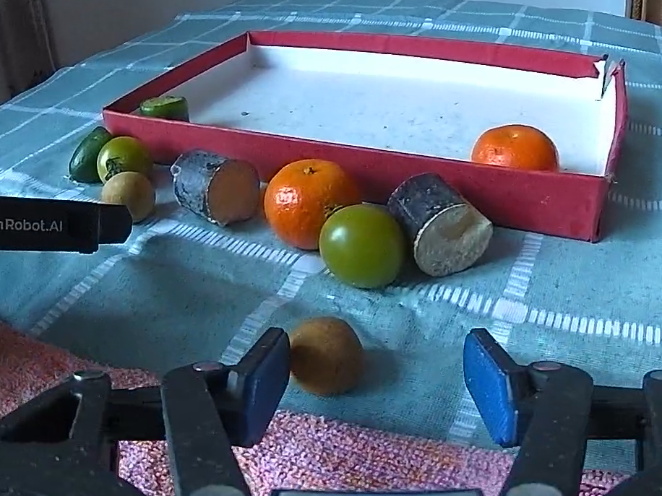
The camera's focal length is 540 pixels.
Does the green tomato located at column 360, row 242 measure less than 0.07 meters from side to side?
Yes.

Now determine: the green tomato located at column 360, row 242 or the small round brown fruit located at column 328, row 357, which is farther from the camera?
The green tomato, it's more distant.

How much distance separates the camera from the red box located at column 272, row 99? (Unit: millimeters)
Close to 401 millimeters.

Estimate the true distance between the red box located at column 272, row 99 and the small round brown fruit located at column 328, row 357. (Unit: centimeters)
Somewhere around 27.7 centimeters.

